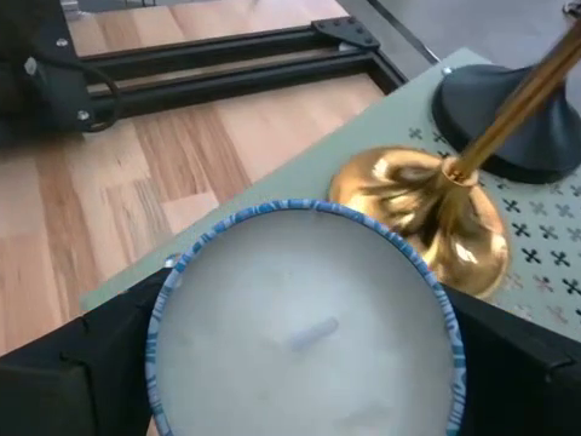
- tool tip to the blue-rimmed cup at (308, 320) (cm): 2.9
